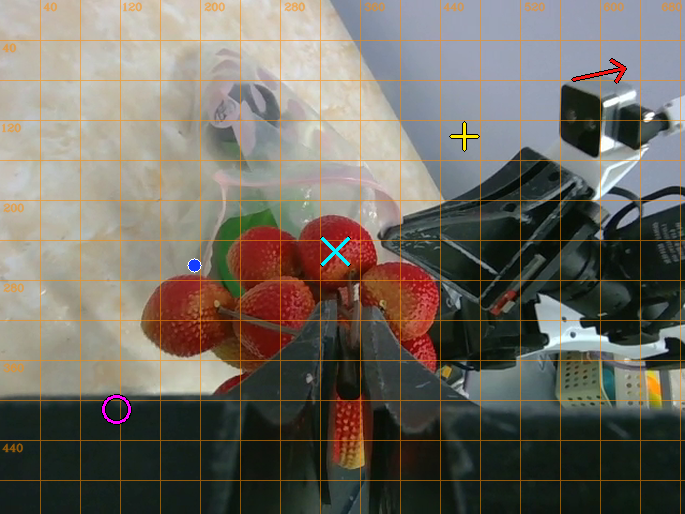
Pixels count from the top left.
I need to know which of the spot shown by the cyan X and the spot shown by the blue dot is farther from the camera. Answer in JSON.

{"estimate": "spot shown by the blue dot"}

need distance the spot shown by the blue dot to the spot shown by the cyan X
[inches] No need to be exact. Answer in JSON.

{"estimate_in": 8}

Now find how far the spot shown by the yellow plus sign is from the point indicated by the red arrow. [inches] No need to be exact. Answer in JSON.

{"estimate_in": 9}

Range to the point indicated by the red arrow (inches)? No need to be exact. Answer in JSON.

{"estimate_in": 24}

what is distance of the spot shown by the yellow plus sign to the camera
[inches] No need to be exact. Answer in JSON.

{"estimate_in": 29}

